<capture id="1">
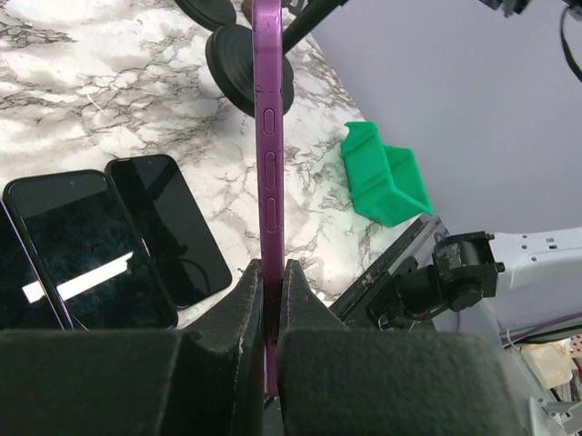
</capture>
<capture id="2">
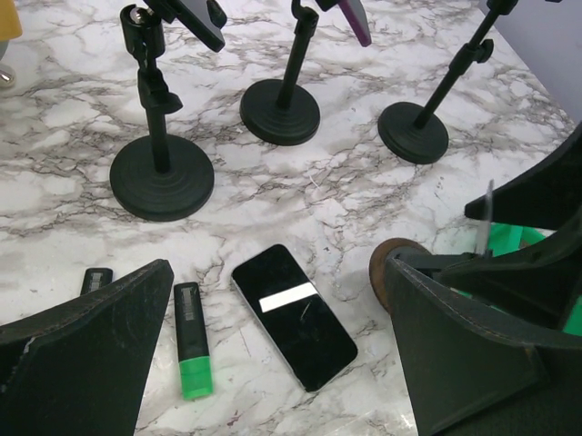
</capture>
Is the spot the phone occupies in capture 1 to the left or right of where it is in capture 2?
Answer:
left
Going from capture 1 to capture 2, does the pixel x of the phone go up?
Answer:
yes
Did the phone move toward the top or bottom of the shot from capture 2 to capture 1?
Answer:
top
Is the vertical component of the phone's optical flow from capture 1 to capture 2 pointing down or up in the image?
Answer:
down
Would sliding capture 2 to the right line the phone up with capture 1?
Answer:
no
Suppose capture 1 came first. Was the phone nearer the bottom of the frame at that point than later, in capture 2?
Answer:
no
